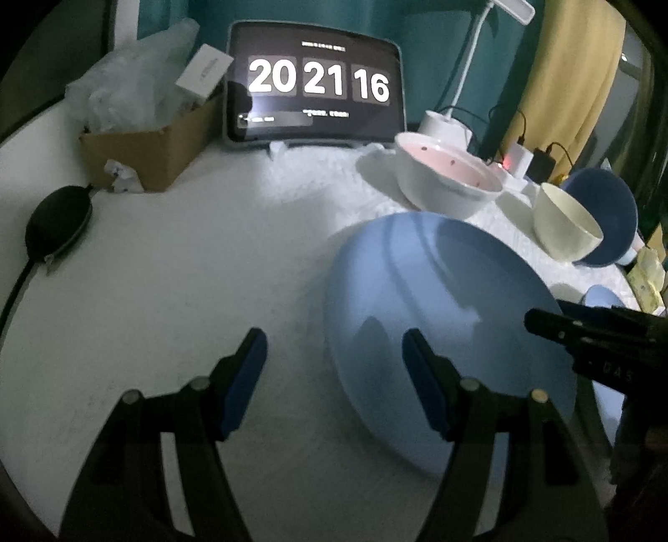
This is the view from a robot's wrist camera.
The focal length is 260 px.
In the actual world, the surface at (501, 295) is how far from the cardboard box at (145, 154) in centimetres? -> 32.5
From this vantage point, how far off is the surface at (484, 135) in centimetres? -> 38.1
Camera distance of the cardboard box at (145, 154) in centimetres? -> 16.6
